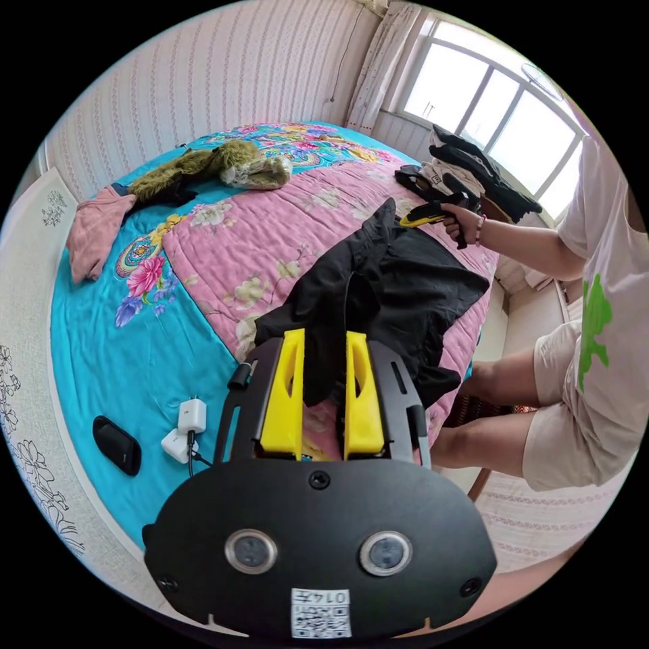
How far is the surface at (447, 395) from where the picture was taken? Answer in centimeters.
roughly 32.9 cm
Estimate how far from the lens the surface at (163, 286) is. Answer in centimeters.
roughly 30.2 cm
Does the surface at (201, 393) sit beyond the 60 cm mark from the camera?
no
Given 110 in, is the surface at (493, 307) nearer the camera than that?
yes
